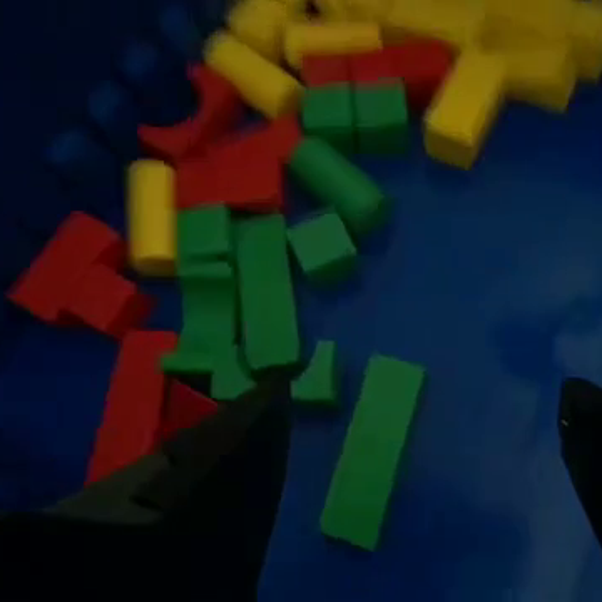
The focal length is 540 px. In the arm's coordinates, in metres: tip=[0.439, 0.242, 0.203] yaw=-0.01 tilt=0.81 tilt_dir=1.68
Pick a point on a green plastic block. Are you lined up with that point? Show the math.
Green plastic block: at (365, 474)
Where the gripper would land if lowered vertically: (451, 502)
Offset right in the image ≈ -0.041 m
Offset up in the image ≈ 0.012 m
Image right, in the arm's axes = (cos(yaw), sin(yaw)) = (cos(-0.01), sin(-0.01)) = (1.000, -0.010)
Image up, in the arm's axes = (-sin(yaw), cos(yaw)) = (0.010, 1.000)
Move = offset right · image right + offset up · image up = -0.041 · (1.000, -0.010) + 0.012 · (0.010, 1.000) = (-0.041, 0.012) m
Goal = tip + move = (0.439, 0.242) + (-0.041, 0.012) = (0.398, 0.254) m
Distance to move = √((-0.041)² + 0.012²) = 0.043 m
Lined up (within 0.02 m)? 0.043 ≥ 0.02, so no
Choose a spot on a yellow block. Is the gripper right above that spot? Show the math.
Yellow block: at (462, 116)
Where the gripper would land if lowered vertically: (451, 502)
Offset right in the image ≈ 0.019 m
Offset up in the image ≈ 0.204 m
Image right, in the arm's axes = (cos(yaw), sin(yaw)) = (cos(-0.01), sin(-0.01)) = (1.000, -0.010)
Image up, in the arm's axes = (-sin(yaw), cos(yaw)) = (0.010, 1.000)
Move = offset right · image right + offset up · image up = 0.019 · (1.000, -0.010) + 0.204 · (0.010, 1.000) = (0.021, 0.204) m
Goal = tip + move = (0.439, 0.242) + (0.021, 0.204) = (0.460, 0.446) m
Distance to move = √(0.021² + 0.204²) = 0.205 m
Lined up (within 0.02 m)? 0.205 ≥ 0.02, so no
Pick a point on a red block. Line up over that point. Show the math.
Red block: at (86, 244)
Where the gripper would land if lowered vertically: (451, 502)
Offset right in the image ≈ -0.196 m
Offset up in the image ≈ 0.134 m
Image right, in the arm's axes = (cos(yaw), sin(yaw)) = (cos(-0.01), sin(-0.01)) = (1.000, -0.010)
Image up, in the arm's axes = (-sin(yaw), cos(yaw)) = (0.010, 1.000)
Move = offset right · image right + offset up · image up = -0.196 · (1.000, -0.010) + 0.134 · (0.010, 1.000) = (-0.195, 0.136) m
Goal = tip + move = (0.439, 0.242) + (-0.195, 0.136) = (0.244, 0.378) m
Distance to move = √((-0.195)² + 0.136²) = 0.238 m
Lined up already (within 0.02 m)? 0.238 ≥ 0.02, so no
